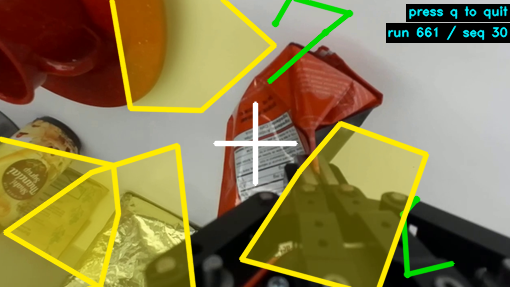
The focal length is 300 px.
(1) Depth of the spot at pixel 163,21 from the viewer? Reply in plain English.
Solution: 21.7 centimeters from the camera.
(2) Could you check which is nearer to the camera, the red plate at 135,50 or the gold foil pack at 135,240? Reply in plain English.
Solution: The red plate is closer.
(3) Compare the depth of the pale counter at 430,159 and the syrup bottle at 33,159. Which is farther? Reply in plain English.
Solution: Farther: the syrup bottle
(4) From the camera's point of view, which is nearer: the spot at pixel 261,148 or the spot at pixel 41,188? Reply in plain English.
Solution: The spot at pixel 261,148 is closer.
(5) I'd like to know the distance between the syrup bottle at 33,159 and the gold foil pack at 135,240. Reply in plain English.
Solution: About 17.3 centimeters.
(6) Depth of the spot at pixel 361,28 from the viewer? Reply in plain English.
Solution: It's about 18.5 centimeters away.
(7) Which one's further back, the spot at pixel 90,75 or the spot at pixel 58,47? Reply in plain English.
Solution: The spot at pixel 90,75 is deeper.
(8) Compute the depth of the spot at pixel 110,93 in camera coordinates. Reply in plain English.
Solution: 29.1 centimeters.
